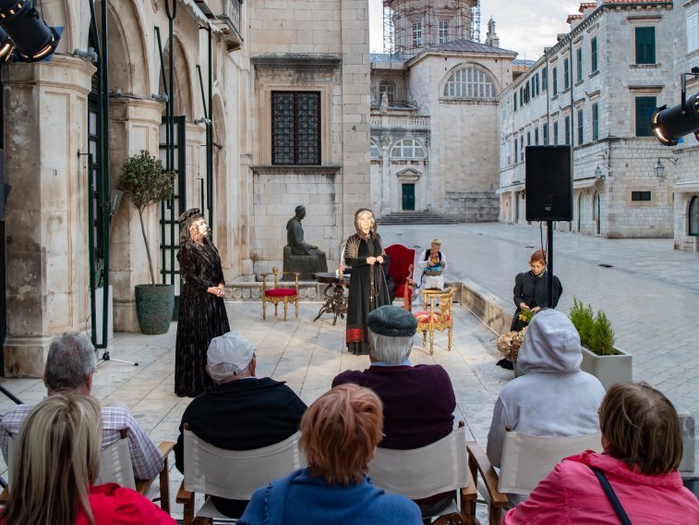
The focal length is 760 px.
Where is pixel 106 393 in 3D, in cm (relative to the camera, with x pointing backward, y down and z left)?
(-718, 123, 228)

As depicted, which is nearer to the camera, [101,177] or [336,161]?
[101,177]

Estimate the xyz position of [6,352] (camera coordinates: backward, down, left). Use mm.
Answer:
(-7623, 898, 3416)

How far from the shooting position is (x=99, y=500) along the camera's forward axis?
227 centimetres

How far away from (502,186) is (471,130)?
208 inches

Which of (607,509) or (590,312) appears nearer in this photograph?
(607,509)

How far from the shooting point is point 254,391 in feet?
11.1

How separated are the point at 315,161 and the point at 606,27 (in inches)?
851

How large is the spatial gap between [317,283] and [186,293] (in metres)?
6.86

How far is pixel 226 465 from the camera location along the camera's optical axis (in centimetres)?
326

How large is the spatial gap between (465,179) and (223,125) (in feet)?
137

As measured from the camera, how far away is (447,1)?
213ft

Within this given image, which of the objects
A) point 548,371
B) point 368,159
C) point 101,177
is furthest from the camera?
point 368,159

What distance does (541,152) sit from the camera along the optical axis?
745cm

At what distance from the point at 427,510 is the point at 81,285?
19.2 ft

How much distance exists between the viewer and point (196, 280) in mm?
7130

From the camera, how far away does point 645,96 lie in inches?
1363

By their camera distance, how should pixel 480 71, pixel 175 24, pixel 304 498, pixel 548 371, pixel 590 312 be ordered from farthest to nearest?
pixel 480 71, pixel 175 24, pixel 590 312, pixel 548 371, pixel 304 498

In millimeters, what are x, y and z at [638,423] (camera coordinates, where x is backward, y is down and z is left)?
(-2337, 493, -884)

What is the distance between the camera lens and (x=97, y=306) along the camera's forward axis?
357 inches

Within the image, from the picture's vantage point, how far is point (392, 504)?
2.20 metres

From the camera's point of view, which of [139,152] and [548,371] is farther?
[139,152]

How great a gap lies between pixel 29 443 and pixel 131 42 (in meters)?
9.06
